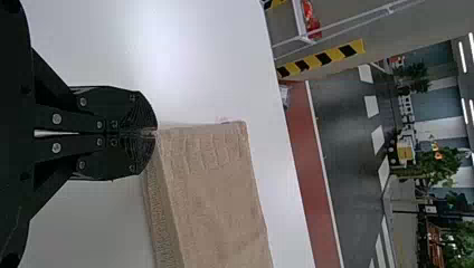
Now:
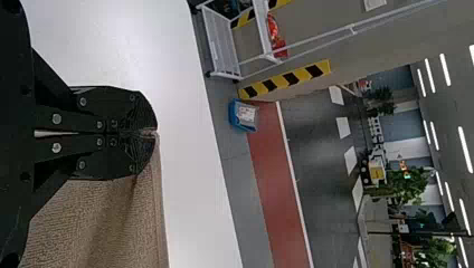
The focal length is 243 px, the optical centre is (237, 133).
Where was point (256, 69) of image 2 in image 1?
[289, 50]
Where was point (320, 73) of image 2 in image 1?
[353, 52]
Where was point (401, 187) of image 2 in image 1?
[431, 167]
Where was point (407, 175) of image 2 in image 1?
[438, 156]
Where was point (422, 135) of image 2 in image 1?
[458, 114]
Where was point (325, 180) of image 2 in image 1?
[352, 158]
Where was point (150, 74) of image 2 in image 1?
[243, 67]
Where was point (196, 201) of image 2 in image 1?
[273, 159]
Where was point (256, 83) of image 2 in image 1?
[289, 63]
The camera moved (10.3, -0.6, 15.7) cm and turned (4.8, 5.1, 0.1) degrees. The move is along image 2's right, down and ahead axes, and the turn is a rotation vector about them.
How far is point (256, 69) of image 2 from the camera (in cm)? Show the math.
In image 1: (289, 50)
Lens distortion: small
Corrected for the turn = (289, 50) rotated by (-4.8, -5.1, -0.1) degrees = (266, 73)
Disparity in x = 266 - 256 = 10 px
Pixels from centre = 266 - 237 = 29 px
Depth = (focal length · move right - pixels from centre · move ahead) / disparity = (243 · 10.3 - 29 · 15.7) / 10 = (2502.9 - 455.3) / 10 = 2047.6 / 10 = 204.8 cm
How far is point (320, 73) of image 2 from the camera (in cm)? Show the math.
In image 1: (353, 52)
Lens distortion: small
Corrected for the turn = (353, 52) rotated by (-4.8, -5.1, -0.1) degrees = (325, 76)
Disparity in x = 325 - 320 = 5 px, too small to triangulate
Depth ≈ 182.3 cm
